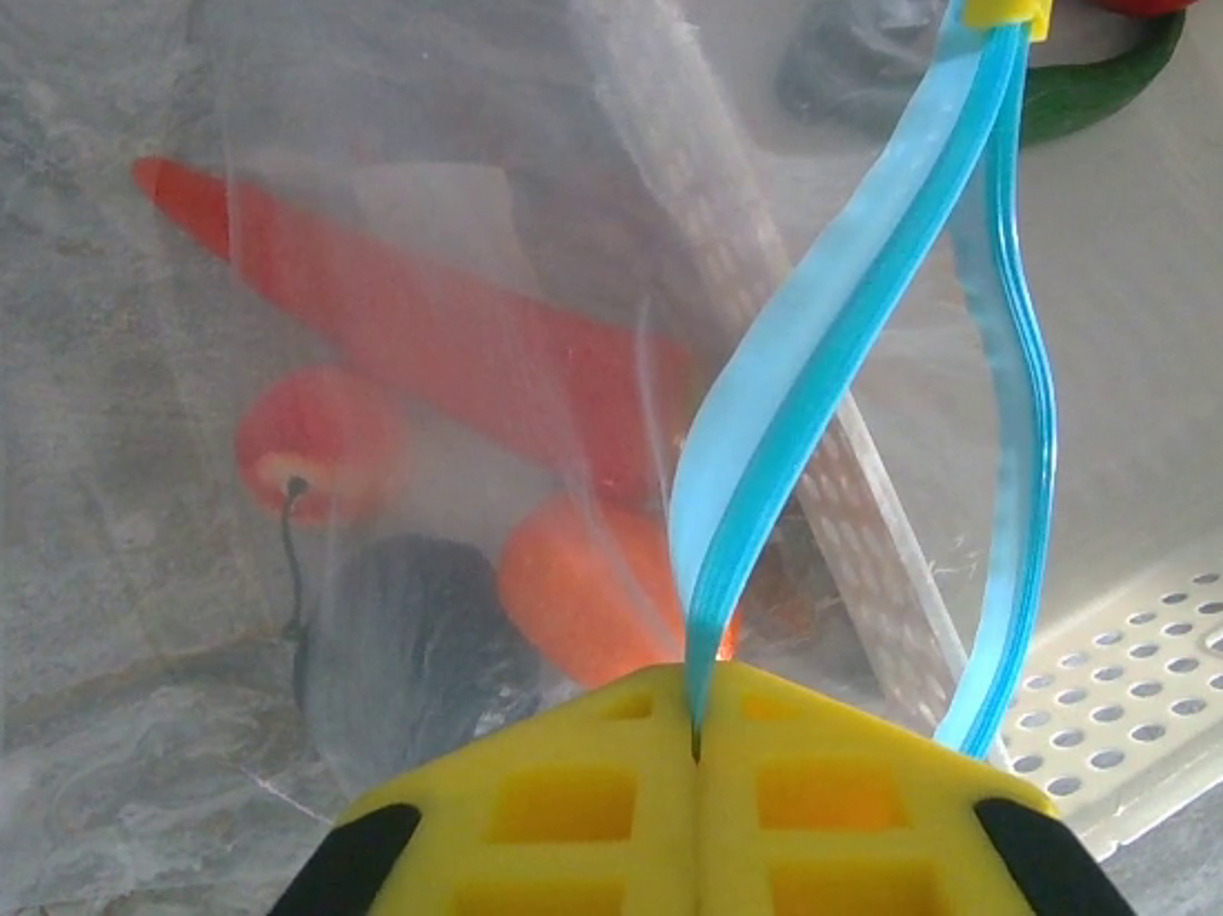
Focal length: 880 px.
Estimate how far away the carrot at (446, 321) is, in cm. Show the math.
Physical span: about 17.5 cm
Opposite edges: (136, 163), (665, 433)
Span in pixels = sqrt((665 - 136)^2 + (433 - 163)^2) = 594 px
Distance from the camera = focal length * physical span / span in pixels = 880 * 17.5 / 594 = 25.9 cm
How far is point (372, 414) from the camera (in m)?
0.26
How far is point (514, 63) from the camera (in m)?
0.28
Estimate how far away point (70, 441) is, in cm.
24.1
